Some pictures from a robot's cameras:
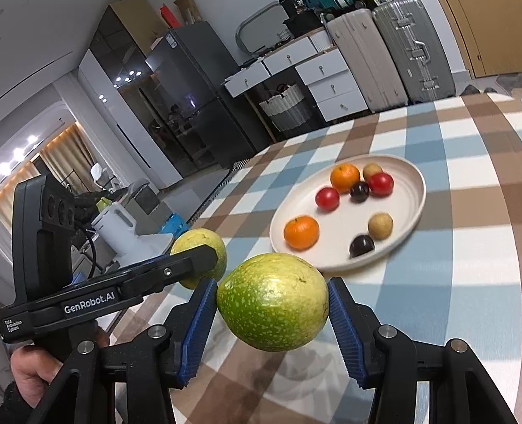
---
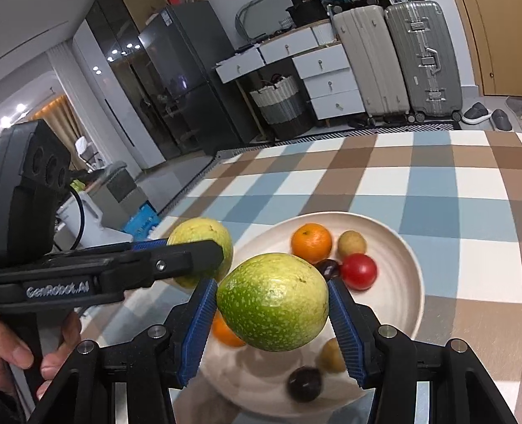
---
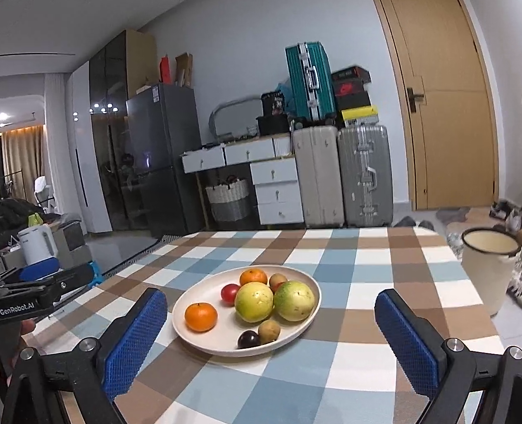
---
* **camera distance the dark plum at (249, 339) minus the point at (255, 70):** -1.89 m
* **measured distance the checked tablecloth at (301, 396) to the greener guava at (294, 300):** 0.11 m
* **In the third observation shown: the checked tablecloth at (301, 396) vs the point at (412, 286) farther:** the point at (412, 286)
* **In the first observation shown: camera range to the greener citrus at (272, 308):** 0.10 m
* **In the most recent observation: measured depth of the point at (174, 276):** 0.48 m
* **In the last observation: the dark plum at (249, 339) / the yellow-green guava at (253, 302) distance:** 0.05 m
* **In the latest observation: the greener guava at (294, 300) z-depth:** 0.28 m
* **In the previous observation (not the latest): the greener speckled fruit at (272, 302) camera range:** 0.10 m
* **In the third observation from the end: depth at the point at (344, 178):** 0.32 m
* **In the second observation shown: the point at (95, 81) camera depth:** 2.51 m
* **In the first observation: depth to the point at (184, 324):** 0.08 m
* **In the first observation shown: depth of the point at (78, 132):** 3.74 m
